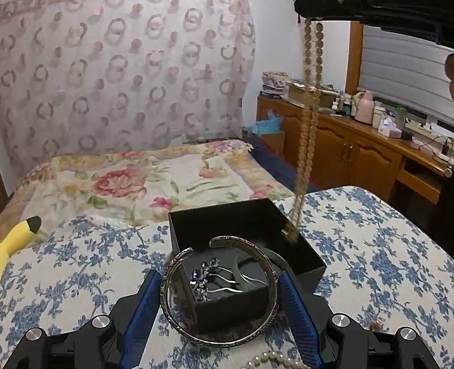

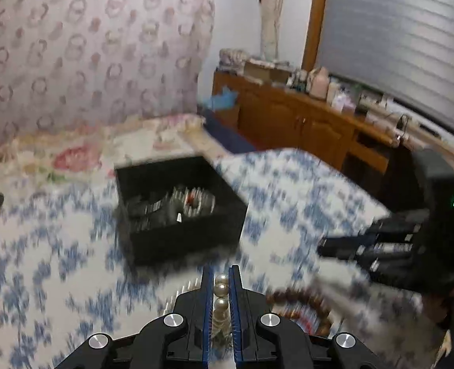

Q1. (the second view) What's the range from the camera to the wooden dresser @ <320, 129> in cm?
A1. 144.2

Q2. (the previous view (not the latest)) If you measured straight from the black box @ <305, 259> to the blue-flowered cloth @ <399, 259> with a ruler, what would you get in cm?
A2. 19.2

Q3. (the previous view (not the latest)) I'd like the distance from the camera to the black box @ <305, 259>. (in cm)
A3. 23.8

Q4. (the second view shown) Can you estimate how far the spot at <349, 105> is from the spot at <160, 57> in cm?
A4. 155.4

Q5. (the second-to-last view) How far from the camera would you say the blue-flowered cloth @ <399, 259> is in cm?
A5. 28.9

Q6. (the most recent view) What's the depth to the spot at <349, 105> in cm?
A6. 139.9

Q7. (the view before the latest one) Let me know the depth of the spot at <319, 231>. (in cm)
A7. 34.6

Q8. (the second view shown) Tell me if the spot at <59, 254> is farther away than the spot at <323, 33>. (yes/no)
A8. no

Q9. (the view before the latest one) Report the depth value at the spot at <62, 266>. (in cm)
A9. 24.7

